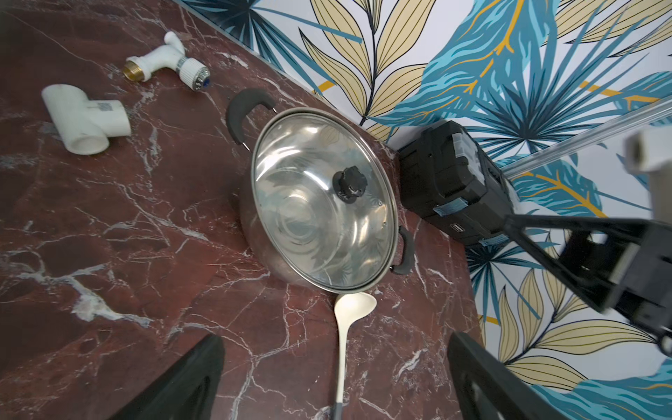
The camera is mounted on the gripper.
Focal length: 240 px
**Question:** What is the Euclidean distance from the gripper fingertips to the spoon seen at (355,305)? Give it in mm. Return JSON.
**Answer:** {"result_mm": 332}

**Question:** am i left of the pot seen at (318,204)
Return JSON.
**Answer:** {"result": false}

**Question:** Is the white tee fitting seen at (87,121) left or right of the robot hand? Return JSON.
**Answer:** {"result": "left"}

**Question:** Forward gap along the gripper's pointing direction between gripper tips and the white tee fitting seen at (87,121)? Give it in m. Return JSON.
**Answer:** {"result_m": 0.201}

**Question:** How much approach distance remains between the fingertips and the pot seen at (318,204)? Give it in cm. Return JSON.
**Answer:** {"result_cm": 35.4}

